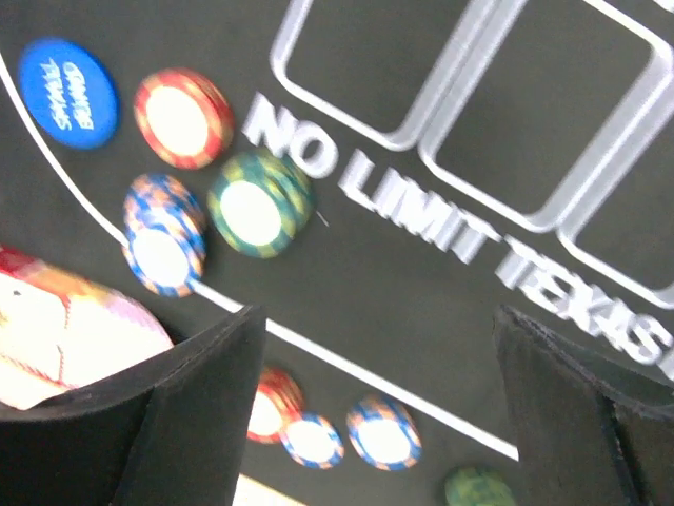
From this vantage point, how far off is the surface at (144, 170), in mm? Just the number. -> 248
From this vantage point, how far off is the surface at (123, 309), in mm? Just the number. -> 276
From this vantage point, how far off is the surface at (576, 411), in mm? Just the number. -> 83
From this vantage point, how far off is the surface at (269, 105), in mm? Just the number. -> 220
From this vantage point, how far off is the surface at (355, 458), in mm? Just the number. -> 299
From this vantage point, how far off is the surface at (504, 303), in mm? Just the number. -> 233
